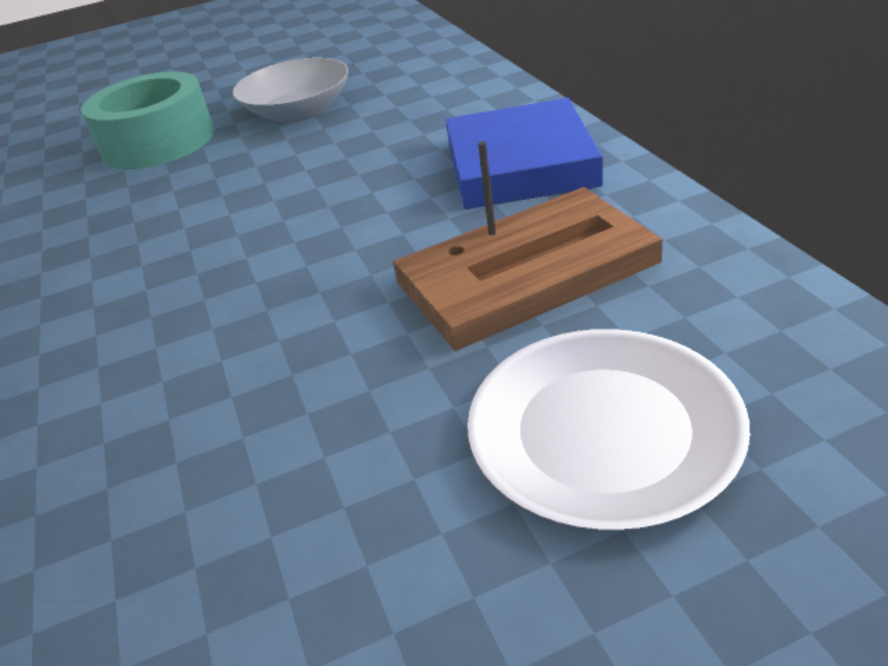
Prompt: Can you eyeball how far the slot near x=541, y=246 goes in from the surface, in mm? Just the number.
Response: 11

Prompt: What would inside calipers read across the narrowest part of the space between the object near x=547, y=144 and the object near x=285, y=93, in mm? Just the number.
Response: 138

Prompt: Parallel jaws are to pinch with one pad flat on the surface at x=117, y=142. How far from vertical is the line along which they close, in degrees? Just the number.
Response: 90

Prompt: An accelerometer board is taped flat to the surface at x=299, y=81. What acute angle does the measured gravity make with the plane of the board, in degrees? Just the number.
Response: 44

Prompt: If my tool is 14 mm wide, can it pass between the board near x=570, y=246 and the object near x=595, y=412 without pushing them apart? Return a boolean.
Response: True

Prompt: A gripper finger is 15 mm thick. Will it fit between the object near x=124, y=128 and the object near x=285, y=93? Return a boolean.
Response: True

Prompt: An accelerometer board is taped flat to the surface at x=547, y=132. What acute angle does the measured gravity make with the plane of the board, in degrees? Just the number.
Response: 90

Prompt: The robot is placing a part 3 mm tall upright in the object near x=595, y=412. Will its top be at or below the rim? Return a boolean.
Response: True

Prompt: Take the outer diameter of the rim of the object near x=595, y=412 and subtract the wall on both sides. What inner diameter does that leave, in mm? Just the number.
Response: 128

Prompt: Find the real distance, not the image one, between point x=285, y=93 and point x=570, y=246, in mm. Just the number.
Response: 432

